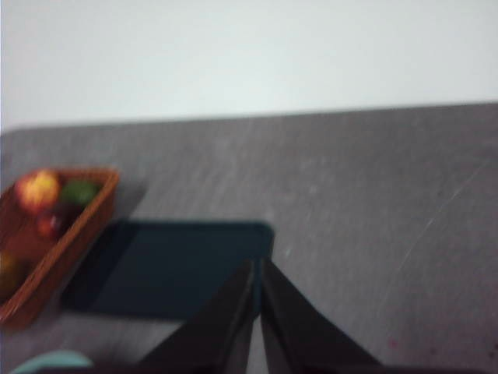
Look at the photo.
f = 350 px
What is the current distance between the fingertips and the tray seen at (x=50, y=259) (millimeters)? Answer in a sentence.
Measured from the fingertips, the tray seen at (x=50, y=259) is 414 millimeters away.

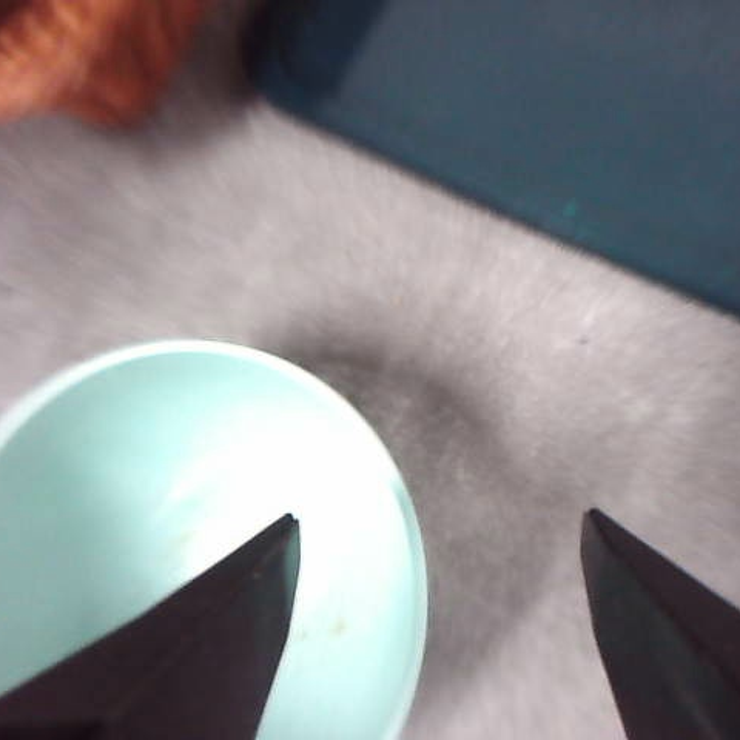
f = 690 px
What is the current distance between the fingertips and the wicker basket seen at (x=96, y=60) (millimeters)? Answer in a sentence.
Measured from the fingertips, the wicker basket seen at (x=96, y=60) is 171 millimeters away.

